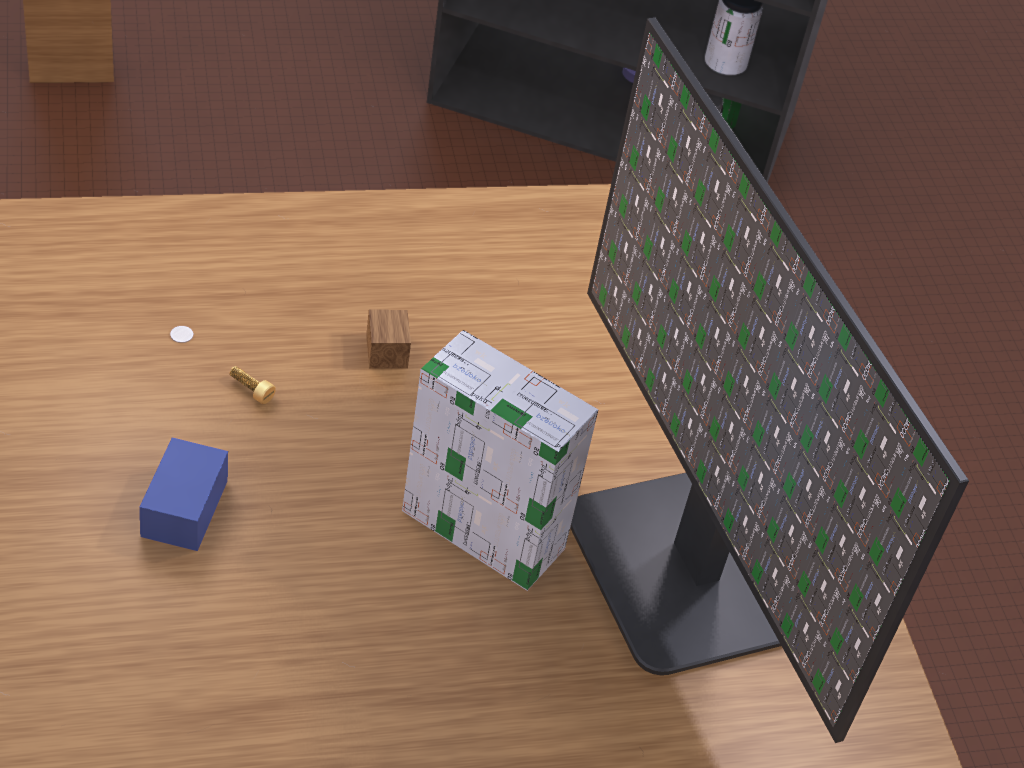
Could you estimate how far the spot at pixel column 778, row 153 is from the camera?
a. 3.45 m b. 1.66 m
a. 3.45 m
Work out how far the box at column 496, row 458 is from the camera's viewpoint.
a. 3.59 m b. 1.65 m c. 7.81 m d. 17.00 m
b. 1.65 m
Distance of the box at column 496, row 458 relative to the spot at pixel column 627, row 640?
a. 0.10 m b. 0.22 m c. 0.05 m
b. 0.22 m
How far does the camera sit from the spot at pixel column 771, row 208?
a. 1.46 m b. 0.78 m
a. 1.46 m
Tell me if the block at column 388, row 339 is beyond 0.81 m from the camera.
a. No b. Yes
b. Yes
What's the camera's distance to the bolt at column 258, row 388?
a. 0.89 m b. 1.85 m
b. 1.85 m
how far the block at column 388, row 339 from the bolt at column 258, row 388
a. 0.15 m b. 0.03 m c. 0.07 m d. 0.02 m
a. 0.15 m
